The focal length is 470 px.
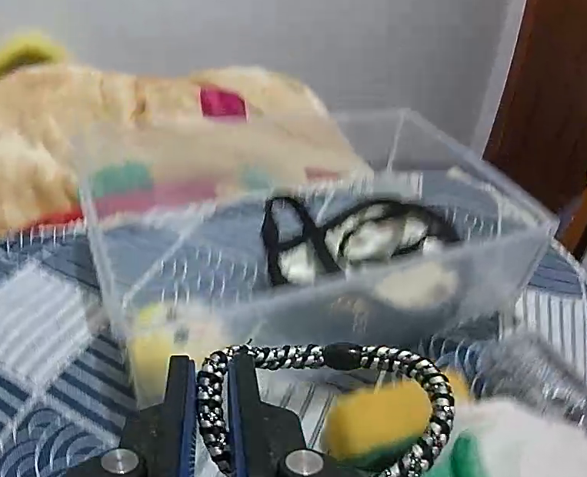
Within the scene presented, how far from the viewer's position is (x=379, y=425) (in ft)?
0.588

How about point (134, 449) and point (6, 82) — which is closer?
point (134, 449)

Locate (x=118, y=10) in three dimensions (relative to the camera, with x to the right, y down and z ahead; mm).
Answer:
(-523, -728, 1293)

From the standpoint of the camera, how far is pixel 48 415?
18.7 cm

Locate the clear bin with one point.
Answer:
(491, 261)

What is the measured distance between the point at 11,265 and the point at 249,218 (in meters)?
0.168

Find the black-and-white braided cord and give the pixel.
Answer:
(375, 408)

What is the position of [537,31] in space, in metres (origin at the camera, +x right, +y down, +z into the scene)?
(1.236, -0.997, 1.946)

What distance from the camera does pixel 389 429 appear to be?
17.8 centimetres

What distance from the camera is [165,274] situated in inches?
10.91

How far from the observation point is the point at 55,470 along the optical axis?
0.166 meters

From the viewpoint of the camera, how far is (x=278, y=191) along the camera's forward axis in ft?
1.181

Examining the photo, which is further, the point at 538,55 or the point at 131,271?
the point at 538,55

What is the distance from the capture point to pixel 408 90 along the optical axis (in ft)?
6.639

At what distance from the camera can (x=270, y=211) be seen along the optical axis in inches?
10.53

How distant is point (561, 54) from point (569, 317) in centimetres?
211.0

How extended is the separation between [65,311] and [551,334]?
31.4 cm

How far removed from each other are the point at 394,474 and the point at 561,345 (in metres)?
0.235

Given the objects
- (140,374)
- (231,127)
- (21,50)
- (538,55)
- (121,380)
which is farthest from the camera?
(538,55)
